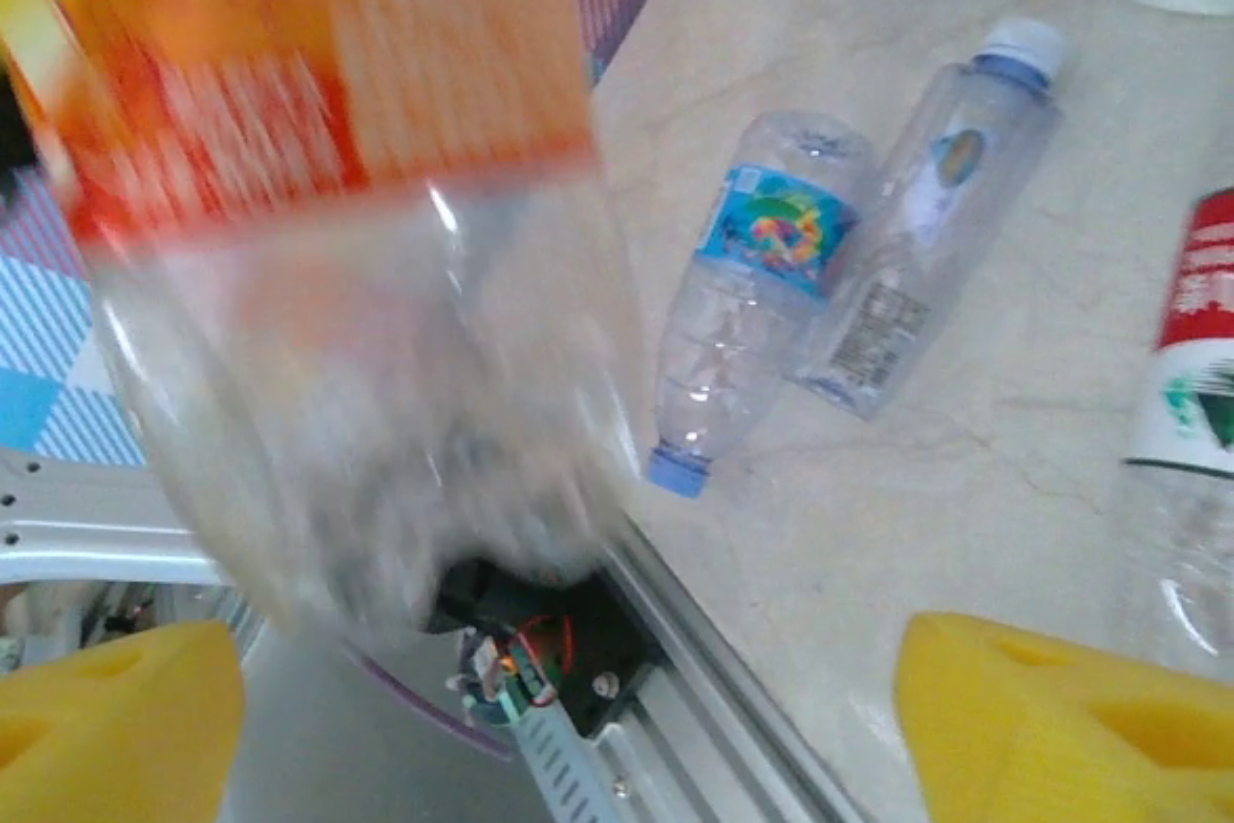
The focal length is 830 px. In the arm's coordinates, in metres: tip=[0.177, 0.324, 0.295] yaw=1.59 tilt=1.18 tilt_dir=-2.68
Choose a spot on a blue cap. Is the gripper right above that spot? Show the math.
Blue cap: at (672, 471)
Spot straight below the gripper: (1211, 767)
Error right in the picture ≈ -0.172 m
Error up in the picture ≈ 0.141 m
Picture right, in the arm's axes = (cos(yaw), sin(yaw)) = (cos(1.59), sin(1.59)) = (-0.019, 1.000)
Picture up, in the arm's axes = (-sin(yaw), cos(yaw)) = (-1.000, -0.019)
Move = error right × picture right + error up × picture up = -0.172 × (-0.019, 1.000) + 0.141 × (-1.000, -0.019) = (-0.138, -0.175) m
New position = tip + move = (0.177, 0.324) + (-0.138, -0.175) = (0.039, 0.149) m
Length of the move = √((-0.138)² + (-0.175)²) = 0.223 m
Lined up (within 0.02 m)? 0.223 ≥ 0.02, so no
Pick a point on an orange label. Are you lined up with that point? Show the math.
Orange label: at (336, 26)
Spot straight below the gripper: (1211, 767)
Error right in the picture ≈ 0.024 m (measured parallel to the ground, though from here the point appears left of the landing spot)
Error up in the picture ≈ 0.043 m
Picture right, in the arm's axes = (cos(yaw), sin(yaw)) = (cos(1.59), sin(1.59)) = (-0.019, 1.000)
Picture up, in the arm's axes = (-sin(yaw), cos(yaw)) = (-1.000, -0.019)
Move = error right × picture right + error up × picture up = 0.024 × (-0.019, 1.000) + 0.043 × (-1.000, -0.019) = (-0.043, 0.023) m
New position = tip + move = (0.177, 0.324) + (-0.043, 0.023) = (0.134, 0.347) m
Length of the move = √((-0.043)² + 0.023²) = 0.049 m
Lined up (within 0.02 m)? 0.049 ≥ 0.02, so no
